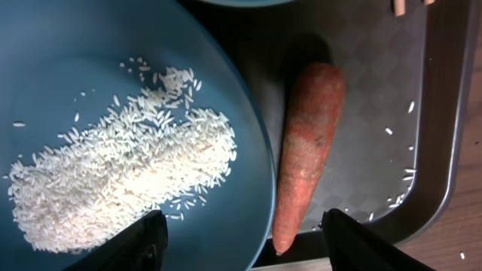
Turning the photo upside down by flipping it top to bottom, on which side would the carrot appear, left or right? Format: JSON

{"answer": "right"}

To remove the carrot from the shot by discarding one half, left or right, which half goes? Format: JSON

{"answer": "right"}

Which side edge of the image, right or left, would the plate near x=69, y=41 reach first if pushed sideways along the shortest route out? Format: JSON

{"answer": "left"}

